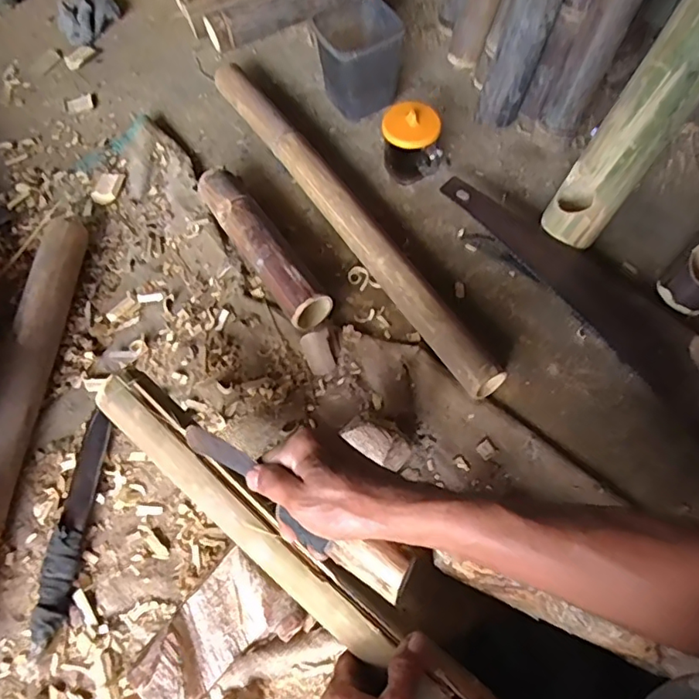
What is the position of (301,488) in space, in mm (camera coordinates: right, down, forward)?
(-34, 101, 400)

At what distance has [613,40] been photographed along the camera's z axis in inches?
26.79

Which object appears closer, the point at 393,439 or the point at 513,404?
the point at 393,439

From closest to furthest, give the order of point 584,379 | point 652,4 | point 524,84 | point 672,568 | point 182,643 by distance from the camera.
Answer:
point 672,568
point 182,643
point 584,379
point 524,84
point 652,4

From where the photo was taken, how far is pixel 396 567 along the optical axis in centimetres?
40.3

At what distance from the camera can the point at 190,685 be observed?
0.475 meters

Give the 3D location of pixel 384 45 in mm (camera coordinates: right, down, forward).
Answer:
(49, -424, 767)

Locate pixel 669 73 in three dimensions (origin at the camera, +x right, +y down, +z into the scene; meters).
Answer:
(0.313, -0.271, 0.539)

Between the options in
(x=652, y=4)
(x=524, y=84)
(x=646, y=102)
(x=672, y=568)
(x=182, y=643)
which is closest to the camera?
(x=672, y=568)

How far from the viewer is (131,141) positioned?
0.837m

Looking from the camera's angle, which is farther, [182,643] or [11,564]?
[11,564]

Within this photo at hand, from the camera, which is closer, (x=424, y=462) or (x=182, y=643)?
(x=182, y=643)

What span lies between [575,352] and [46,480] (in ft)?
2.067

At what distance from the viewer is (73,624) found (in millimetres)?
541

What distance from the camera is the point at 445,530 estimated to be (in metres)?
0.375

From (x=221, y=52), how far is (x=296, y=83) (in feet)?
0.472

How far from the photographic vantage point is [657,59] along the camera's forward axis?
1.804ft

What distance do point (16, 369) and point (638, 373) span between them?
0.701m

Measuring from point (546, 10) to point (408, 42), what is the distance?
299mm

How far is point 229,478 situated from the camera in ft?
1.679

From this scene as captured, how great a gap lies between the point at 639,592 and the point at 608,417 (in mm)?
325

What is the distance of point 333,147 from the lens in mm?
834

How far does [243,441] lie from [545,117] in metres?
0.601
